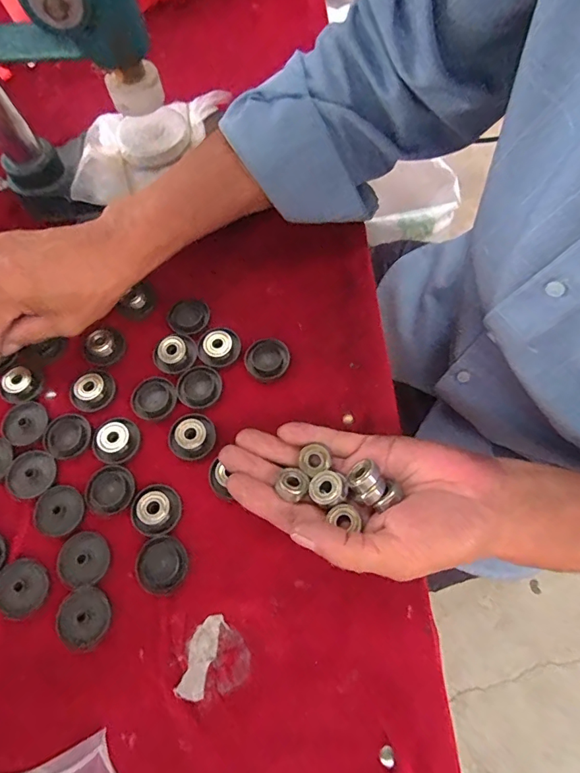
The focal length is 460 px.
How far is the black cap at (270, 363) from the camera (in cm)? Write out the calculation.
Opposite edges: (244, 360), (291, 360)
Real size ≈ 3.6 cm
Apparent size = 291 - 244 = 47 px
Depth = focal length * real size / apparent size = 460 * 3.6 / 47 = 35.2 cm
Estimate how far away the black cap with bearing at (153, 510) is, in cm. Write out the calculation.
Opposite edges: (156, 484), (156, 535)
Real size ≈ 3.4 cm
Apparent size = 535 - 484 = 51 px
Depth = focal length * real size / apparent size = 460 * 3.4 / 51 = 30.7 cm
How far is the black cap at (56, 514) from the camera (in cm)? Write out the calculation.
Opposite edges: (59, 485), (59, 537)
Real size ≈ 3.6 cm
Apparent size = 537 - 485 = 52 px
Depth = focal length * real size / apparent size = 460 * 3.6 / 52 = 31.8 cm
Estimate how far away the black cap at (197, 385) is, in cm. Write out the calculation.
Opposite edges: (177, 388), (223, 388)
Real size ≈ 3.4 cm
Apparent size = 223 - 177 = 46 px
Depth = focal length * real size / apparent size = 460 * 3.4 / 46 = 34.0 cm
